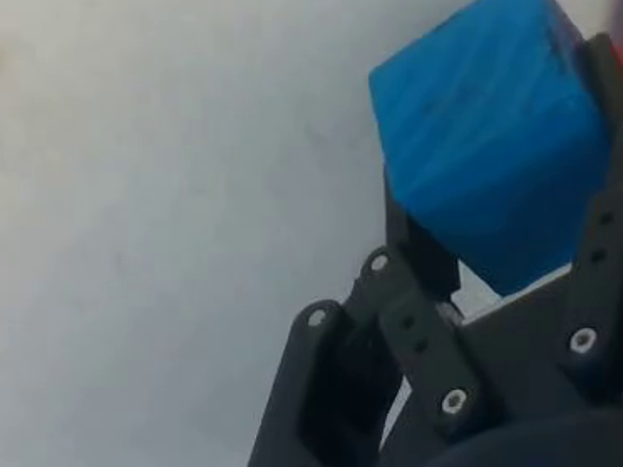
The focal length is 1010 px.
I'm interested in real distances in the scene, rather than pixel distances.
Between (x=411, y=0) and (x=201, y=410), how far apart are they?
225 millimetres

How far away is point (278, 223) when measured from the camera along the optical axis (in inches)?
15.32

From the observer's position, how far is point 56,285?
41.1cm

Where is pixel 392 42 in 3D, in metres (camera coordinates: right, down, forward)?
(0.027, -0.063, 0.335)

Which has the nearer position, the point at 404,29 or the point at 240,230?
the point at 404,29

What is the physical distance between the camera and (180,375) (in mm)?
449

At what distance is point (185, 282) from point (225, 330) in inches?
1.27

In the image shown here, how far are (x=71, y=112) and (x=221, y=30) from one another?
0.205ft

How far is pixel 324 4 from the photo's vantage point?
1.071 feet

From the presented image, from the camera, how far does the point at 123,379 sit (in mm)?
450

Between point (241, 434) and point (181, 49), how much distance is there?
20.9 centimetres

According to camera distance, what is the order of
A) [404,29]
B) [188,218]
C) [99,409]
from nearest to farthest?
[404,29]
[188,218]
[99,409]

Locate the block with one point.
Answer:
(491, 126)

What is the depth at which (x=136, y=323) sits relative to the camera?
426 mm

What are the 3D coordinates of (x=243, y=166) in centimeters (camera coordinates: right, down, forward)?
(-2.4, -2.4, 37.1)

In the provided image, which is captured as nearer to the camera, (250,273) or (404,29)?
(404,29)

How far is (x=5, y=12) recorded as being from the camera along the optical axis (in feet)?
1.084

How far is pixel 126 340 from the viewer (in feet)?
1.422
